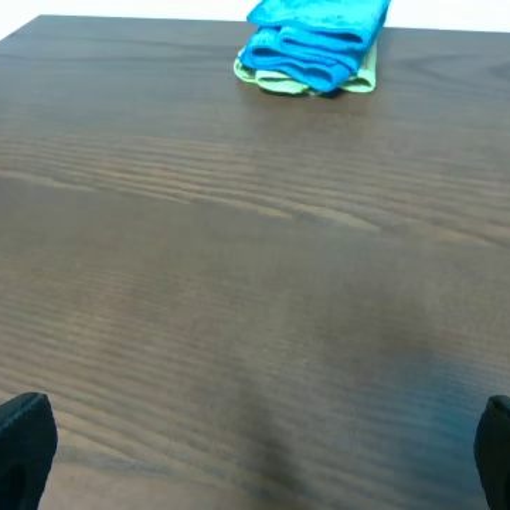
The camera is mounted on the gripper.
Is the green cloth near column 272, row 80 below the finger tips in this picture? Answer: no
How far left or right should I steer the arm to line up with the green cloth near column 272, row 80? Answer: right by 0.010 m
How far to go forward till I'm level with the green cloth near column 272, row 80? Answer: 0.395 m
